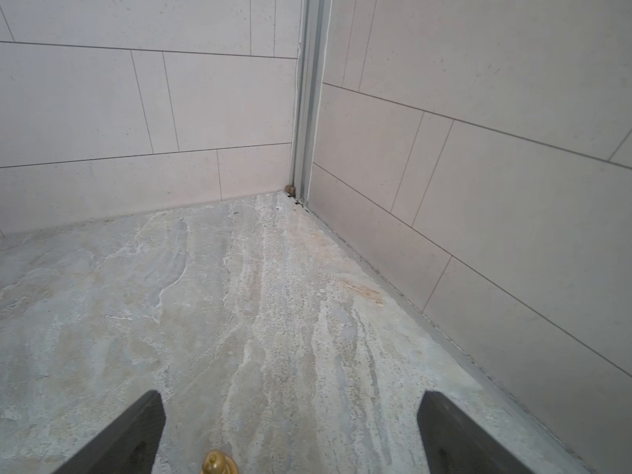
Q: Depth check: which is nearer the camera, pixel [600, 373] or pixel [23, 125]?
A: Pixel [600, 373]
Q: I'm trying to figure out if pixel [95, 161] or pixel [542, 29] is closer to the camera. Which?
A: Pixel [542, 29]
Q: From the viewpoint of this shot, is pixel [373, 27] under 9 in away?
A: No
Q: Depth of pixel [500, 437] from the viewer?
A: 8.3 in
Q: Could you estimate how far pixel [556, 457] is from the camera?
A: 8.1 in
Q: How far off is pixel [373, 27] from pixel [556, 457]?
A: 16.7 in
